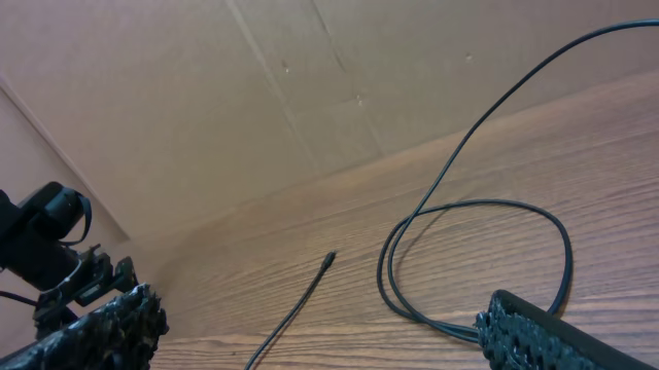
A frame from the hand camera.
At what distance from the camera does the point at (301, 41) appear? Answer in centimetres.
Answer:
58.7 centimeters
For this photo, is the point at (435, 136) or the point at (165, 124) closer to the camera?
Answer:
the point at (435, 136)
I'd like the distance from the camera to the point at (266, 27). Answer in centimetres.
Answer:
59.2 centimeters
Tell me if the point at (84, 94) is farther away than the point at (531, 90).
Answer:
yes
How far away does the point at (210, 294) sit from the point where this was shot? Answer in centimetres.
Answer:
51.4 centimeters
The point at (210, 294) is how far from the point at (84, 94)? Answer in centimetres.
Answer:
61.7 centimeters
